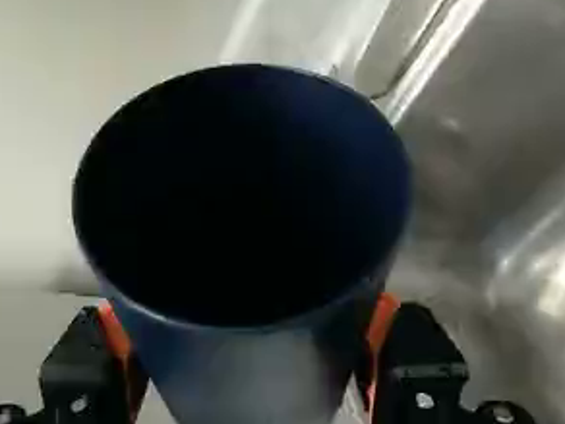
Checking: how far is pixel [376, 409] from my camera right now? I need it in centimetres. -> 13.9 centimetres
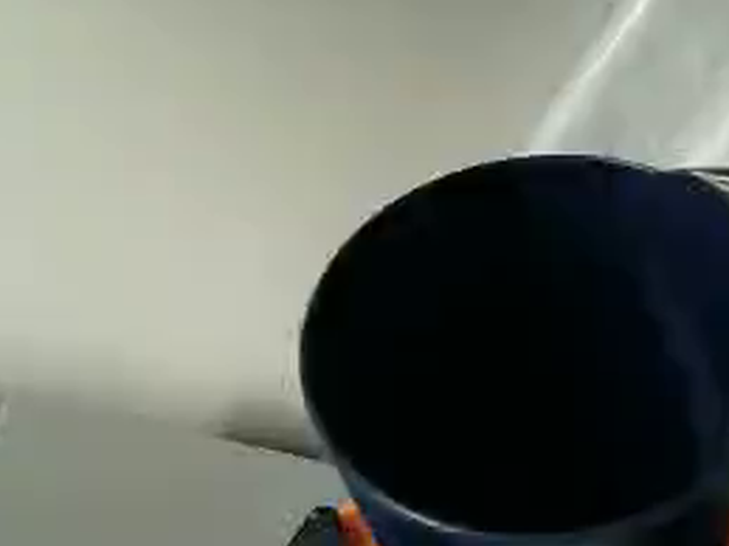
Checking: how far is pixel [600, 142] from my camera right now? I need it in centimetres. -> 41.8 centimetres
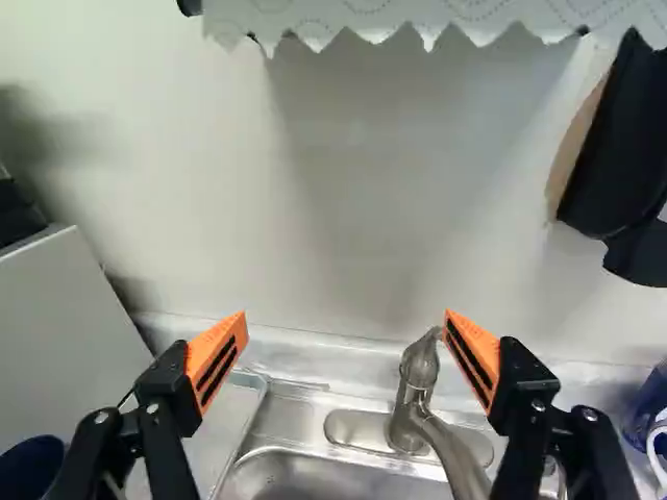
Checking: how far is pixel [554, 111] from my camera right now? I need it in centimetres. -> 24.8 centimetres
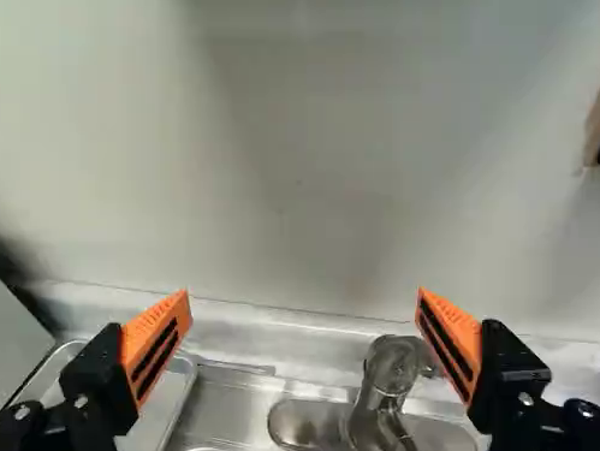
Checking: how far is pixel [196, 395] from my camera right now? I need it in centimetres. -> 40.6 centimetres
